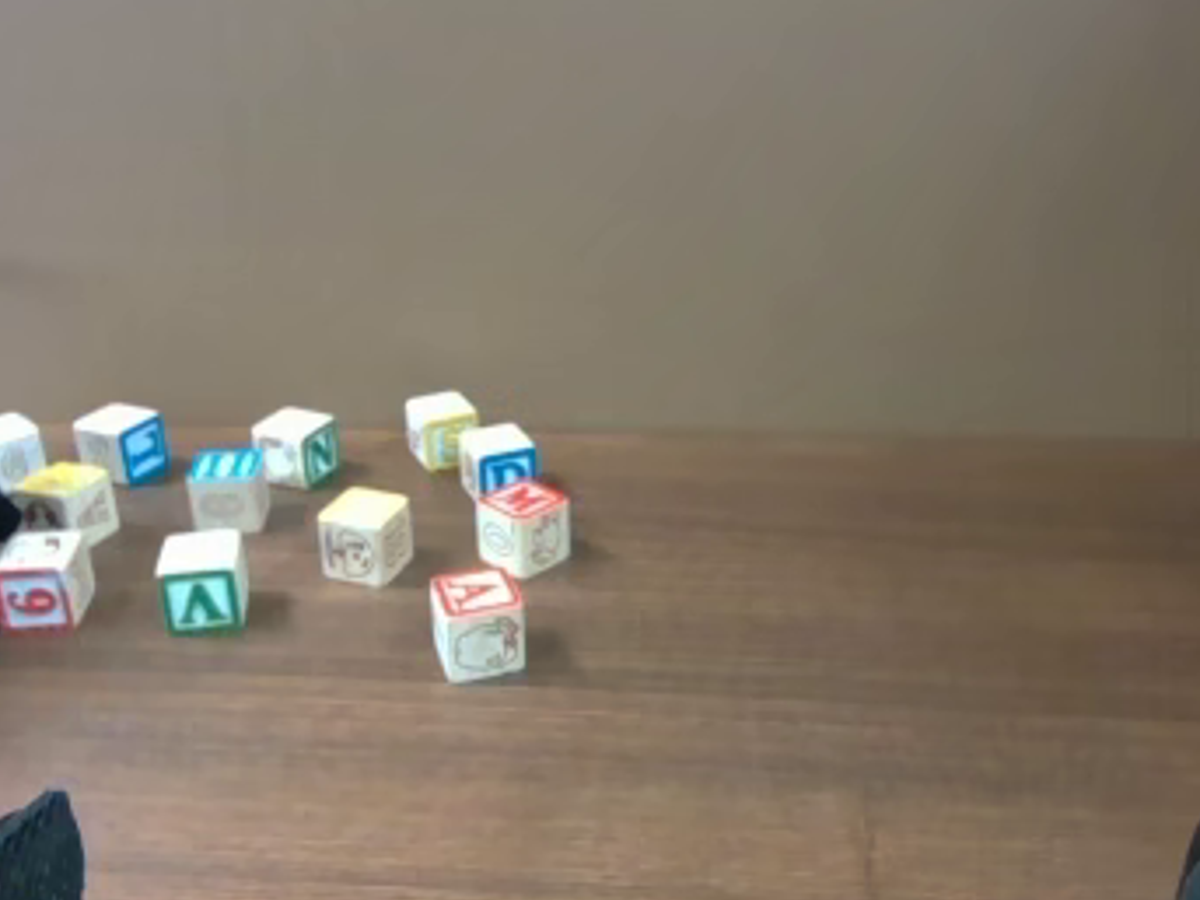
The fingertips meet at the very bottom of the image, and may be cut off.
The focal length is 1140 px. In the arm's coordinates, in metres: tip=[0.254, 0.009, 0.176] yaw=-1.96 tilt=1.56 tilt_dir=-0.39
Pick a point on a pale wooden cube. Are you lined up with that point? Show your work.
Pale wooden cube: pixel (365, 523)
Where the gripper would land if lowered straight down: below the picture
Error right in the picture: about -0.113 m
Error up in the picture: about 0.352 m
Picture right, in the arm's axes = (cos(yaw), sin(yaw)) = (cos(-1.96), sin(-1.96)) = (-0.379, -0.925)
Picture up, in the arm's axes = (-sin(yaw), cos(yaw)) = (0.925, -0.379)
Move = error right * picture right + error up * picture up = -0.113 * (-0.379, -0.925) + 0.352 * (0.925, -0.379) = (0.368, -0.029) m
Goal = tip + move = (0.254, 0.009) + (0.368, -0.029) = (0.622, -0.020) m
Length of the move = sqrt(0.368^2 + (-0.029)^2) = 0.369 m
Lined up (within 0.02 m)? 0.369 >= 0.02, so no
